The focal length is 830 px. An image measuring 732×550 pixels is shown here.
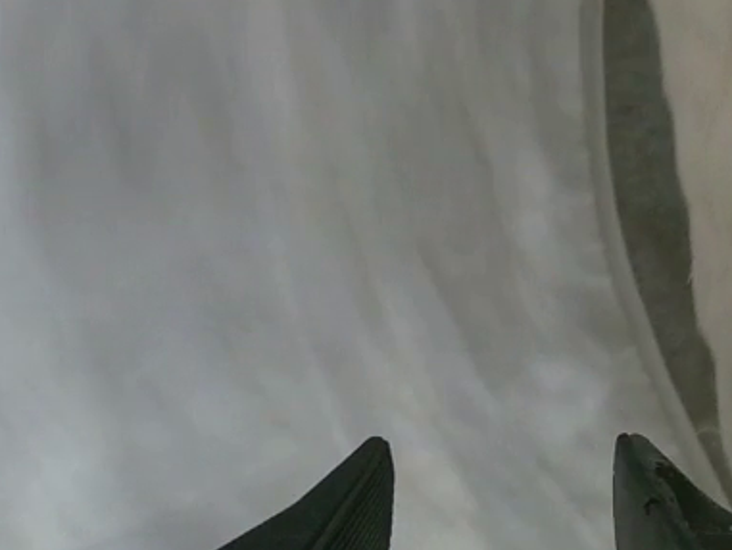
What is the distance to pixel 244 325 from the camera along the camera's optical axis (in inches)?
6.99

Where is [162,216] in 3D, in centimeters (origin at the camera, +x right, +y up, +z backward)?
(-3.8, 1.1, -17.0)

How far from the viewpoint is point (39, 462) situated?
169 mm

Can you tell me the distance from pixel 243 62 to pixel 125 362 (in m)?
0.063

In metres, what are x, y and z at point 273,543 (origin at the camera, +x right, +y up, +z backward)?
(-0.010, -0.031, -0.095)

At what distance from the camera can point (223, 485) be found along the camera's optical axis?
184 mm

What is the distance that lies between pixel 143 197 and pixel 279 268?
29mm

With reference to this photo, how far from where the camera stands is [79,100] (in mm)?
161

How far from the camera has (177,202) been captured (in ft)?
0.557

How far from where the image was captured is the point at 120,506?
17.7cm

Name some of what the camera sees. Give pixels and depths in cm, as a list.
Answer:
- white pillowcase [156,177]: 16.8 cm

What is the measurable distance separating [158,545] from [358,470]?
0.077 meters

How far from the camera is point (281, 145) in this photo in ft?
0.548

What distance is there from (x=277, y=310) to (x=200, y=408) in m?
0.027

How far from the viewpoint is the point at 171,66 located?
0.164m
